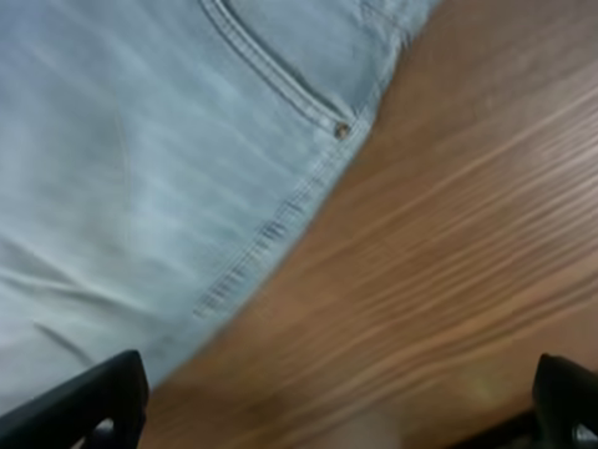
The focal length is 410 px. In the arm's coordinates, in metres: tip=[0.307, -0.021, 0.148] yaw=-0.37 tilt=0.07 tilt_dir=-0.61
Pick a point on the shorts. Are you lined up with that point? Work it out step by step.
Shorts: pixel (117, 164)
Going straight down, the gripper lands at: (331, 164)
Offset right in the picture: about -0.125 m
Offset up in the picture: about 0.003 m
Picture right, in the arm's axes = (cos(yaw), sin(yaw)) = (cos(-0.37), sin(-0.37)) = (0.932, -0.362)
Picture up, in the arm's axes = (-sin(yaw), cos(yaw)) = (0.362, 0.932)
Move = offset right * picture right + offset up * picture up = -0.125 * (0.932, -0.362) + 0.003 * (0.362, 0.932) = (-0.115, 0.048) m
New position = tip + move = (0.307, -0.021) + (-0.115, 0.048) = (0.192, 0.027) m
Length of the move = sqrt((-0.115)^2 + 0.048^2) = 0.125 m
Lined up (within 0.02 m)? 0.125 >= 0.02, so no
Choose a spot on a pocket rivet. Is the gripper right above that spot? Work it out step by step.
Pocket rivet: pixel (343, 130)
Going straight down, the gripper lands at: (331, 164)
Offset right in the picture: about 0.007 m
Offset up in the picture: about 0.021 m
Picture right, in the arm's axes = (cos(yaw), sin(yaw)) = (cos(-0.37), sin(-0.37)) = (0.932, -0.362)
Picture up, in the arm's axes = (-sin(yaw), cos(yaw)) = (0.362, 0.932)
Move = offset right * picture right + offset up * picture up = 0.007 * (0.932, -0.362) + 0.021 * (0.362, 0.932) = (0.014, 0.017) m
New position = tip + move = (0.307, -0.021) + (0.014, 0.017) = (0.321, -0.004) m
Length of the move = sqrt(0.014^2 + 0.017^2) = 0.022 m
Lined up (within 0.02 m)? 0.022 >= 0.02, so no
